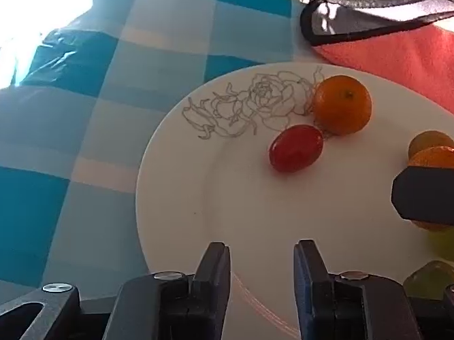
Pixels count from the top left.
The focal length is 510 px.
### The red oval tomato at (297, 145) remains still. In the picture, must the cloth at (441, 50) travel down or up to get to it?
down

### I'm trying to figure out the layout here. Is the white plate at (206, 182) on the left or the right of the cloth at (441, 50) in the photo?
left

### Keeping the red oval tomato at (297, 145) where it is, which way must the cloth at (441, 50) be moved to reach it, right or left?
left

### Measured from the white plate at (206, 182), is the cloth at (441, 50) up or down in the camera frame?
up

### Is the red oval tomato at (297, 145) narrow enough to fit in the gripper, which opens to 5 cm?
yes

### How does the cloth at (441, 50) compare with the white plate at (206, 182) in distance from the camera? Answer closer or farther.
farther

